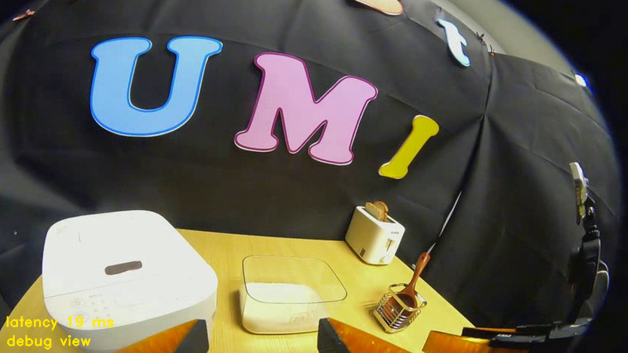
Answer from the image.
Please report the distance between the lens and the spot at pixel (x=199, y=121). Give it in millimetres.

524 mm

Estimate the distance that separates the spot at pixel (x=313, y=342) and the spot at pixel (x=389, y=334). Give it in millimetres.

188 mm

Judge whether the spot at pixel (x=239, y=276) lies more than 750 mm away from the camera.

No

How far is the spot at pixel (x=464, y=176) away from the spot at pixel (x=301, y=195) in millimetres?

639 mm

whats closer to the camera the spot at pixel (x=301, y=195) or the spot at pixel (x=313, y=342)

The spot at pixel (x=313, y=342)

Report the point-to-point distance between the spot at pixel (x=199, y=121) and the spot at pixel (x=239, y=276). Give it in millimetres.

456 mm

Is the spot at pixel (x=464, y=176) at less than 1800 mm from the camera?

Yes

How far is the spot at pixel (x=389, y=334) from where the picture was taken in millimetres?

407 mm

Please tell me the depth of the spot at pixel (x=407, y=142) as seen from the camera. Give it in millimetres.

757 mm

